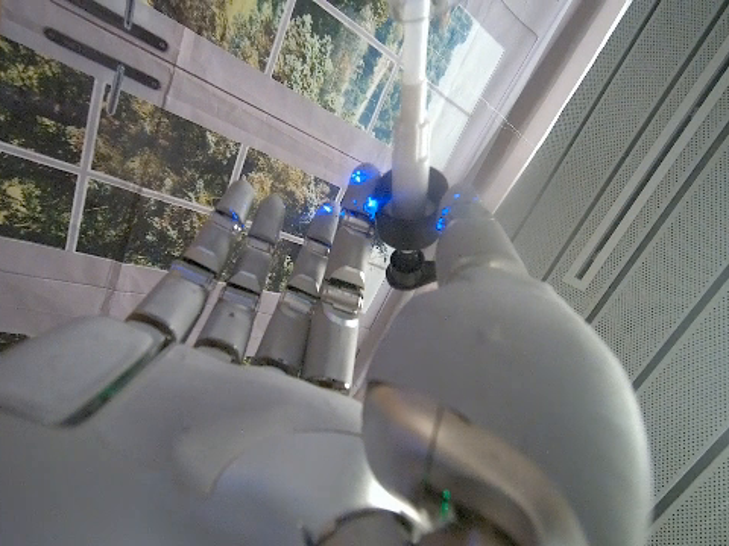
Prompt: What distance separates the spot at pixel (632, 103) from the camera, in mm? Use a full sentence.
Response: The depth of the spot at pixel (632, 103) is 1310 mm.

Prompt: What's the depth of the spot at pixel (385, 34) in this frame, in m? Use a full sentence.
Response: From where the picture was taken, the spot at pixel (385, 34) is about 0.564 m away.

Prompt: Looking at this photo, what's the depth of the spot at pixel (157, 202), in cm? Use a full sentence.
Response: The spot at pixel (157, 202) is at a depth of 49.5 cm.

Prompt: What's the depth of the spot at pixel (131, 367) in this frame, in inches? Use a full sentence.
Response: The depth of the spot at pixel (131, 367) is 2.5 in.

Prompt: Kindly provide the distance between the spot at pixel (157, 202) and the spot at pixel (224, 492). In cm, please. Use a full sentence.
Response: Measured in 3D, the distance from the spot at pixel (157, 202) to the spot at pixel (224, 492) is 55.3 cm.

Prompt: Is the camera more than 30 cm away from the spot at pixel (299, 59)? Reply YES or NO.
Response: YES

